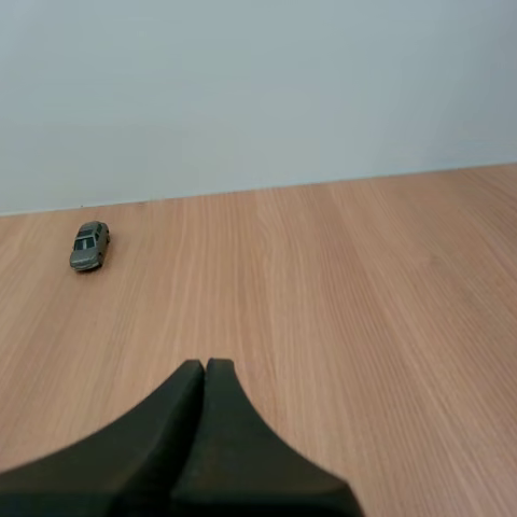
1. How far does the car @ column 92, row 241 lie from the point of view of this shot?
385 millimeters.
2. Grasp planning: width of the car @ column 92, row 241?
29 millimeters.
